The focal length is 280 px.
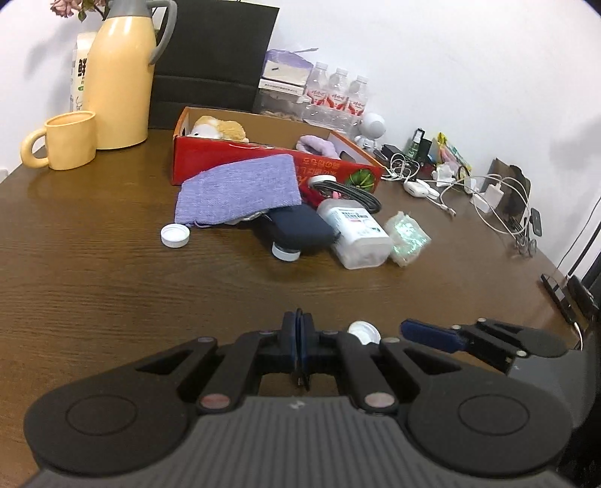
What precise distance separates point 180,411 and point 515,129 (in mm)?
1468

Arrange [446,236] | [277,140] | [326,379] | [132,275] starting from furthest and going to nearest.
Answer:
[277,140]
[446,236]
[132,275]
[326,379]

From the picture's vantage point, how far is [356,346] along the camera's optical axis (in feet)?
0.300

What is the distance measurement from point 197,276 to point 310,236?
11.8 centimetres

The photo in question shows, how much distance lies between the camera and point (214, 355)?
86 mm

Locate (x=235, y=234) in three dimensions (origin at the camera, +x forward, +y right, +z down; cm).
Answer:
(30.2, -7.0, -1.8)

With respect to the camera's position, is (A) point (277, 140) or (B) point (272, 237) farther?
(A) point (277, 140)

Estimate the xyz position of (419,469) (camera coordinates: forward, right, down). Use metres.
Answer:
(0.036, 0.022, 0.040)

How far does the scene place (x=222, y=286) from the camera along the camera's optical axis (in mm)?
240

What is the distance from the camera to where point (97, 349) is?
15.3 centimetres

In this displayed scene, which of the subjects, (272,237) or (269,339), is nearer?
(269,339)

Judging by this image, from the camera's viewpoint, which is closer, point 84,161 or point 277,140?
point 84,161

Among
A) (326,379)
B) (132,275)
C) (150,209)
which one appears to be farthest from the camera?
(150,209)

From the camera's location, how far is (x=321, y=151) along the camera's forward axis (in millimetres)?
528

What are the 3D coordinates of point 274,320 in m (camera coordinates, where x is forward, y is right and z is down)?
(0.228, -0.021, 0.057)

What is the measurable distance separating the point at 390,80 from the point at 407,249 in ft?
2.143

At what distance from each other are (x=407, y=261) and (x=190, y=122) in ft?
1.540

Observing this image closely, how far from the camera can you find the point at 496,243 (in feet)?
1.812

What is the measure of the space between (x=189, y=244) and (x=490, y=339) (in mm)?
279

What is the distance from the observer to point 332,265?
12.13 inches

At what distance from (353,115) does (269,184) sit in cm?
54.2

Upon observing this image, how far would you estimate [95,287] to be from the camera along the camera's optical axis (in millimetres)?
191

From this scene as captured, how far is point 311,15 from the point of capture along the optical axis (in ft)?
1.755
